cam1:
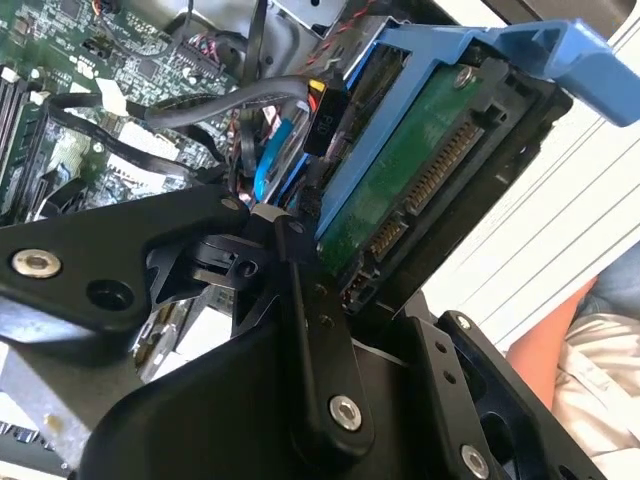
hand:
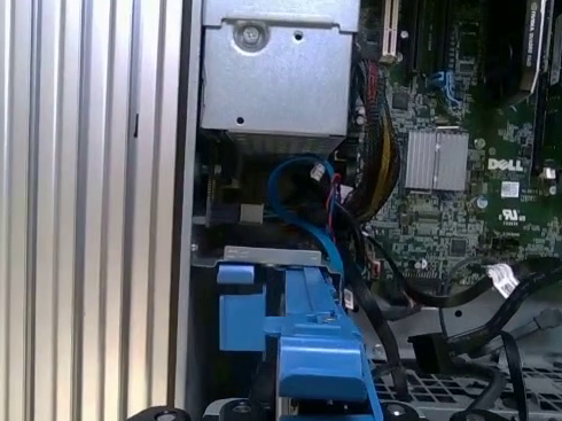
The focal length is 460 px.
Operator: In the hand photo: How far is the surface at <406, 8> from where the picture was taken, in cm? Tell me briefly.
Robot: Roughly 33.6 centimetres.
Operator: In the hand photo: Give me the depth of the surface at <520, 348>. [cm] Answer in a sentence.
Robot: Its depth is about 35.4 centimetres.
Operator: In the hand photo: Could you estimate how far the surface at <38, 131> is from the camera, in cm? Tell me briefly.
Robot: Somewhere near 36.3 centimetres.
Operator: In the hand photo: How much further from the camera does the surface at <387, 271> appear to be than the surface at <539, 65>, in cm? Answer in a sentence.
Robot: I'd say 6.9 centimetres.
